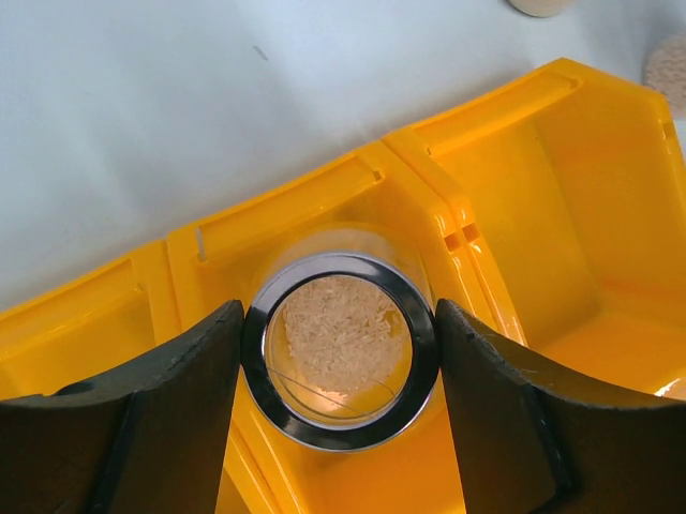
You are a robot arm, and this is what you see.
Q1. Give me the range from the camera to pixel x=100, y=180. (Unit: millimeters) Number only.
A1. 220

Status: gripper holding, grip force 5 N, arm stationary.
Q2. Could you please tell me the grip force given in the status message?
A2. The grip force is given as 5 N.

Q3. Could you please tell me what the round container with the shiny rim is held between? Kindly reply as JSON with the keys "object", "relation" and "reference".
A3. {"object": "round container with a shiny rim", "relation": "between", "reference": "the two gripper fingers"}

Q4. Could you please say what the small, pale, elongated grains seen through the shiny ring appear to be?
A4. Grains of rice

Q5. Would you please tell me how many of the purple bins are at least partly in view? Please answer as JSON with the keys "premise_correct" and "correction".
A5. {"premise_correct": false, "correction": "The bins are yellow-orange rather than purple, and three of them are at least partly in view."}

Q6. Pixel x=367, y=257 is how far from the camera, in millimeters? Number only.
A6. 120

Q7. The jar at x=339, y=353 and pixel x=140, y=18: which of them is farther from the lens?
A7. pixel x=140, y=18

